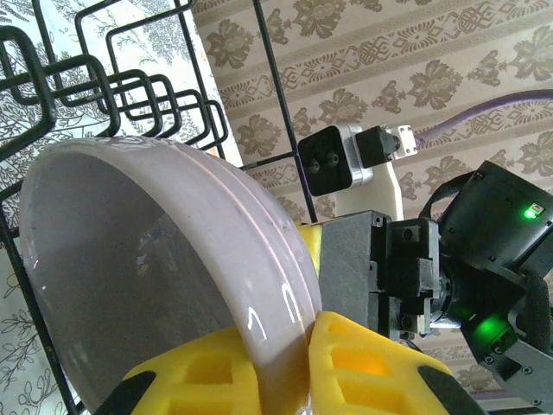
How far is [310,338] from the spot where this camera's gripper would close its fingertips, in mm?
16

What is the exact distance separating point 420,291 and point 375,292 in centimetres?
2.2

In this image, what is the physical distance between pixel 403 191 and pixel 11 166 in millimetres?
501

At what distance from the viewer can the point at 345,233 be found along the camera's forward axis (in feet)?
0.51

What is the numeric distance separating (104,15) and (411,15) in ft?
1.27

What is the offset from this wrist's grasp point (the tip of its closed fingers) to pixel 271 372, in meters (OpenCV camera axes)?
(-0.003, -0.001, -0.025)

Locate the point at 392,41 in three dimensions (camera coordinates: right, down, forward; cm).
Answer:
(15.8, -23.1, 46.5)

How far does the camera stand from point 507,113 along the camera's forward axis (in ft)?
1.57

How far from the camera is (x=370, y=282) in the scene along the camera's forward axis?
160mm

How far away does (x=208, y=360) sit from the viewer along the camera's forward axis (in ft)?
0.23

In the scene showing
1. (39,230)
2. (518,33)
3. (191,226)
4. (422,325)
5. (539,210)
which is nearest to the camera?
(191,226)

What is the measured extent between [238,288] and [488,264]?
206mm

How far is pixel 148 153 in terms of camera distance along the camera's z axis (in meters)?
0.08

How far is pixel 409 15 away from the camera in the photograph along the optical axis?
0.45 metres

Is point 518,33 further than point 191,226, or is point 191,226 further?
point 518,33

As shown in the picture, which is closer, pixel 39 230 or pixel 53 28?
pixel 39 230

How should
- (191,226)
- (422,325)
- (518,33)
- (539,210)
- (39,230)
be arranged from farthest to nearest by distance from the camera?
(518,33), (539,210), (422,325), (39,230), (191,226)

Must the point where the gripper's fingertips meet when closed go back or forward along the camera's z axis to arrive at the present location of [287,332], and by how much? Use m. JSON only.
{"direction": "back", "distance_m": 0.021}

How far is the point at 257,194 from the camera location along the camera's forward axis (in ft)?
0.29

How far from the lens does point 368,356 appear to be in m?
0.07

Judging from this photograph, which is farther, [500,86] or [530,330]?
[500,86]

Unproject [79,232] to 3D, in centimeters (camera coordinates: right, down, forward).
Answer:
(-7.6, 0.9, 12.7)

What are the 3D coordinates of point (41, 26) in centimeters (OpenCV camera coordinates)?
(-13.7, -10.5, 19.2)

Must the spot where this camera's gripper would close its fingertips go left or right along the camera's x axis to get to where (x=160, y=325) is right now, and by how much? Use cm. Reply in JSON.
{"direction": "left", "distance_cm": 5.2}

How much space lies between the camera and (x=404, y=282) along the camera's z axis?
167mm

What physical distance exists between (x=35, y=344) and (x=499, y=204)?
0.859 feet

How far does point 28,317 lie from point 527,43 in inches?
23.54
